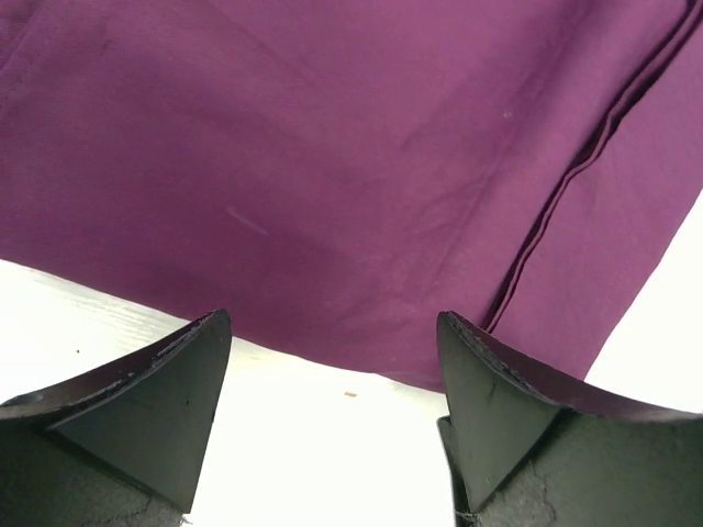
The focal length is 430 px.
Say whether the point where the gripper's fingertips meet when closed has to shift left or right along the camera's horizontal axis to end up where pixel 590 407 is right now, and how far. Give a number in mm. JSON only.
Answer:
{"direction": "right", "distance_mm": 43}

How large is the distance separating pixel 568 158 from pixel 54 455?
0.887 ft

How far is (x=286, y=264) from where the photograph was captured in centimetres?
21.2

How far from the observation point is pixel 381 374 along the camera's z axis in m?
0.253

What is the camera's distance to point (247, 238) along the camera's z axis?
0.199 metres

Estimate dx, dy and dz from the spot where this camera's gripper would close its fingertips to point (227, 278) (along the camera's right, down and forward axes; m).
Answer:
(-0.051, -0.013, 0.050)

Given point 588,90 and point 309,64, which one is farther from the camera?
point 588,90

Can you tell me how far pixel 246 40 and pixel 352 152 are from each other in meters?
0.068

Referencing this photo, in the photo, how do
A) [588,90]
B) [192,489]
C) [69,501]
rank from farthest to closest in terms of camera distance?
[588,90] → [192,489] → [69,501]

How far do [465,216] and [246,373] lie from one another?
14.9 cm

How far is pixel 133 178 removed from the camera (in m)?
0.167

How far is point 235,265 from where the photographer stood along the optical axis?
7.87 inches

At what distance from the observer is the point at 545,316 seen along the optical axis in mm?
285

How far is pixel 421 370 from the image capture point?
257mm

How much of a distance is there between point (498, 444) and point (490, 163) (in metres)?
0.188

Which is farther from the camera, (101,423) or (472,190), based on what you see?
(472,190)

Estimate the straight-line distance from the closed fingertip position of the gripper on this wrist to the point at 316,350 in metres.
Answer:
0.087

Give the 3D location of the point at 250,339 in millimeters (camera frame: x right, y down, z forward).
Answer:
(-48, 35, 211)

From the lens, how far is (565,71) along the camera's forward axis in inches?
9.28

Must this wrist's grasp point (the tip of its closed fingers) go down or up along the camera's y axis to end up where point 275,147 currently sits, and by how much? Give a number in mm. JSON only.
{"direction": "up", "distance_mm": 71}

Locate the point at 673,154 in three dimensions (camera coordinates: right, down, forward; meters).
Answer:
(0.215, -0.076, 0.283)

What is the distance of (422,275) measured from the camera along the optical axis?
24.5cm

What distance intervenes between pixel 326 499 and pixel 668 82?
13.39 inches

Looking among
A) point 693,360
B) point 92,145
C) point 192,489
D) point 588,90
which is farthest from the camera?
point 693,360

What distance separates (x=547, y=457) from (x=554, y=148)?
0.220 meters

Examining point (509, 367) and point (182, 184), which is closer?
point (509, 367)

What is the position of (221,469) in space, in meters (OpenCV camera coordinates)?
(-0.071, 0.111, 0.237)
